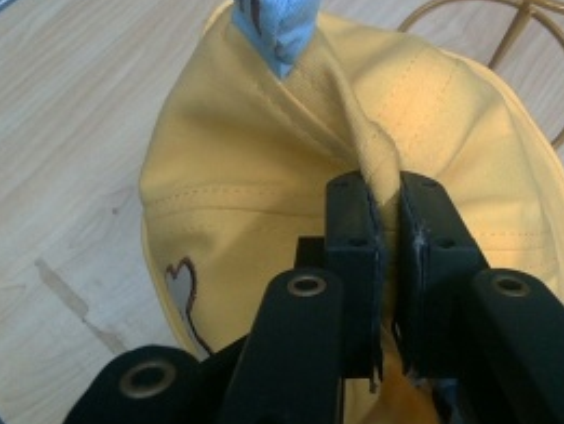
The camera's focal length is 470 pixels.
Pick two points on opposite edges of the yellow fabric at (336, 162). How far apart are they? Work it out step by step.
Physical span ≈ 14.0 cm
Edge pixels: (141, 189), (541, 134)
Apparent span = √((541 - 141)² + (189 - 134)²) = 404 px
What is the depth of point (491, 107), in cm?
15.4
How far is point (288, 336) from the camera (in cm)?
6.3
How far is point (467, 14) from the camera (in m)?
0.399
